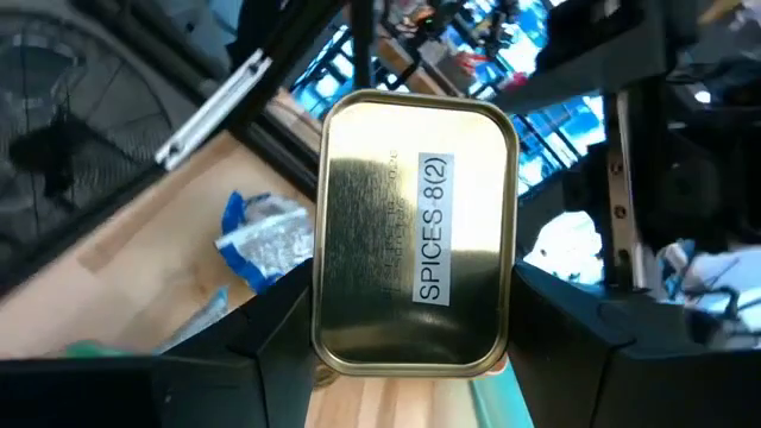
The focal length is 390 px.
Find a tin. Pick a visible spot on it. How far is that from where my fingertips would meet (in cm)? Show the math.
Where the fingertips would meet: at (416, 276), depth ≈ 10.9 cm
Tin: at (414, 235), depth ≈ 8.9 cm
Ahead = object depth - fingertip depth = 8.9 - 10.9 = -2.0 cm
Right of the fingertips ≈ -0.2 cm
Down from the fingertips ≈ -1.3 cm
Distance = √(ahead² + right² + down²) = √((-2.0)² + (-0.2)² + (-1.3)²) = 2.4 cm
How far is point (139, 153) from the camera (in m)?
0.360
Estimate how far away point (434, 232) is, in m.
0.089
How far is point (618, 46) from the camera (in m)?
0.143
